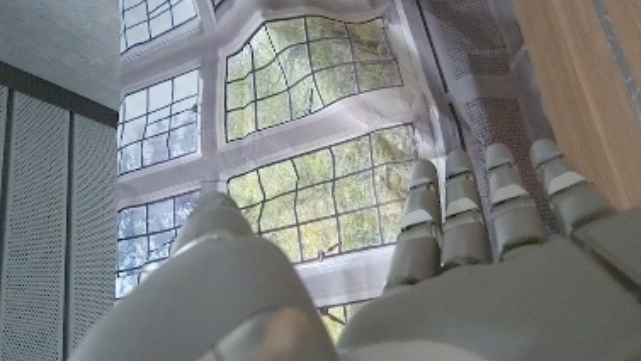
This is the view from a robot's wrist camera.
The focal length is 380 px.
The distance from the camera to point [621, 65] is 285 millimetres.
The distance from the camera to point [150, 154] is 813 millimetres.
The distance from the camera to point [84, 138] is 1699 millimetres.
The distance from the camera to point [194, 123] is 775 millimetres.
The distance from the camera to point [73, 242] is 1577 millimetres.
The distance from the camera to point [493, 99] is 544 millimetres.
